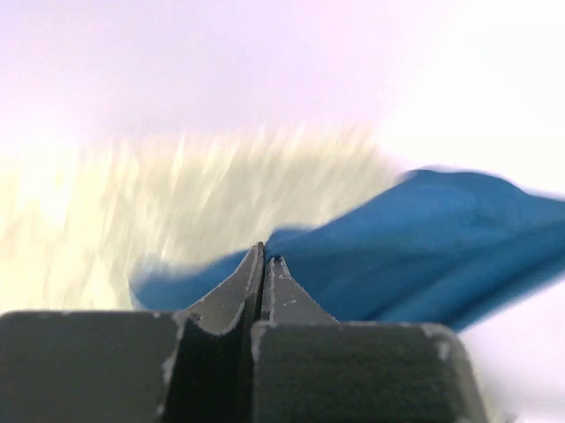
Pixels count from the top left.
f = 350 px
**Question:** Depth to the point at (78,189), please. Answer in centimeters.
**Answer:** The camera is 51.5 cm from the point at (78,189).

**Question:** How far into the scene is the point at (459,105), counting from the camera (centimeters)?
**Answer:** About 67.8 cm.

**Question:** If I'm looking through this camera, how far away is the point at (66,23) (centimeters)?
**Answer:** Approximately 30.0 cm.

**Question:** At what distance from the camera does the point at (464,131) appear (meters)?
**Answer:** The depth is 0.679 m.

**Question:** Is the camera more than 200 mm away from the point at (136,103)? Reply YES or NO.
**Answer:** YES

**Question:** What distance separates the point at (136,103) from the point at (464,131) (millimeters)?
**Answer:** My estimate is 600 mm.

